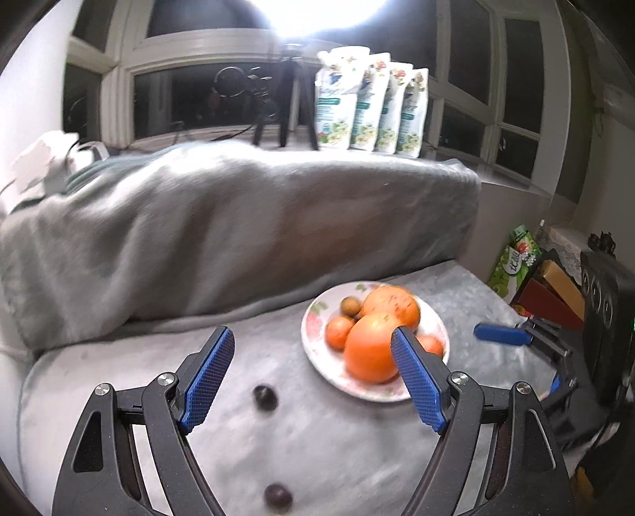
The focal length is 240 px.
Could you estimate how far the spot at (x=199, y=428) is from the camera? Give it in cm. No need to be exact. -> 18
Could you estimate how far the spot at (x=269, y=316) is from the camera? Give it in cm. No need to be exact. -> 31
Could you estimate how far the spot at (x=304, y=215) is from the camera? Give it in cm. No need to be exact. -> 27
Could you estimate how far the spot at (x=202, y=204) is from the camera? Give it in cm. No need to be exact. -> 22
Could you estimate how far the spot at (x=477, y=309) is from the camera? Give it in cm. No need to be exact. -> 34
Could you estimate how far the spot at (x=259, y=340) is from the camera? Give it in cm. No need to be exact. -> 28
